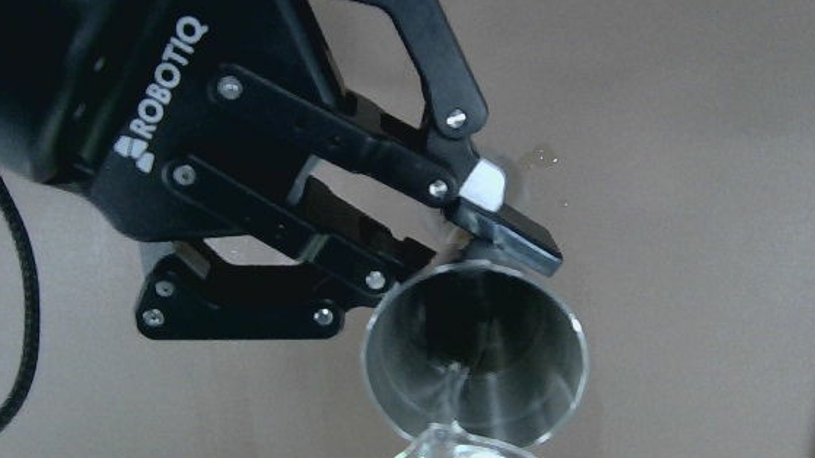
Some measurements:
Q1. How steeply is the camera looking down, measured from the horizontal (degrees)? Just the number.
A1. 71

